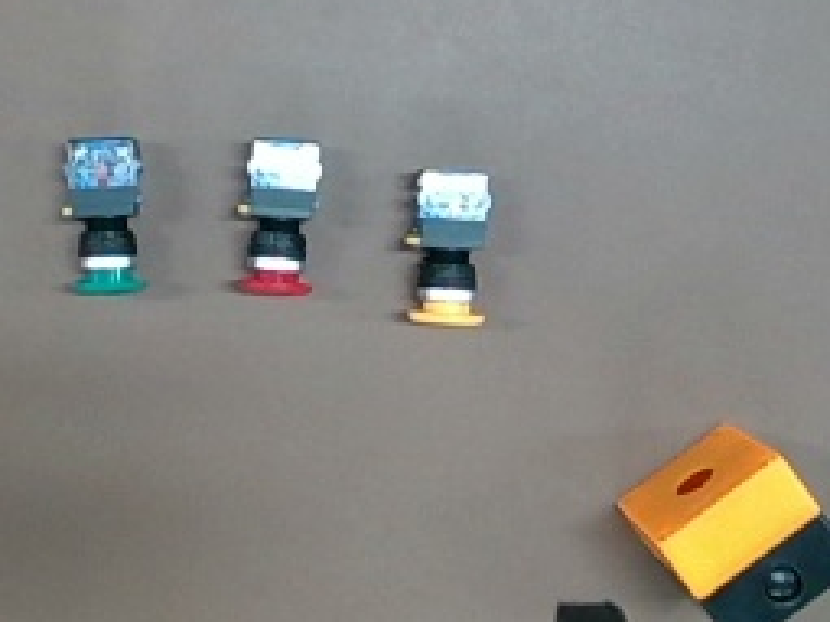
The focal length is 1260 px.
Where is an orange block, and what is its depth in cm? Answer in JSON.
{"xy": [711, 509], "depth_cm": 58.5}
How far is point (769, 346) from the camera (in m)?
0.656
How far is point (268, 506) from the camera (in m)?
0.661
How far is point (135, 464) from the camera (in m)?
0.660
